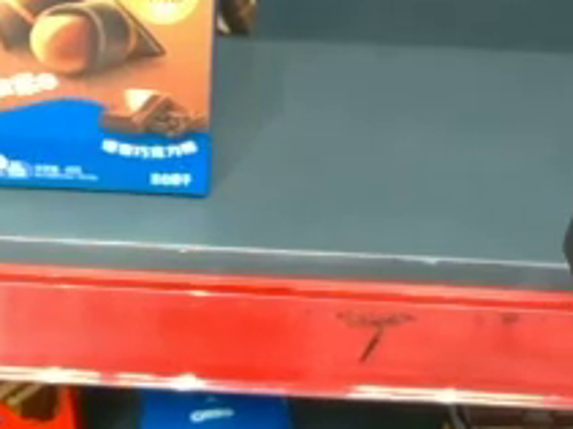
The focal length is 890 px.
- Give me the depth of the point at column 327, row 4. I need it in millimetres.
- about 384 mm
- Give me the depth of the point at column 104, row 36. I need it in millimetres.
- about 249 mm
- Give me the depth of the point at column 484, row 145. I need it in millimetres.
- about 320 mm
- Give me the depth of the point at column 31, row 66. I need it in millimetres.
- about 253 mm
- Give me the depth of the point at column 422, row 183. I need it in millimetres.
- about 301 mm
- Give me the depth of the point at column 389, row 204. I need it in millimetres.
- about 291 mm
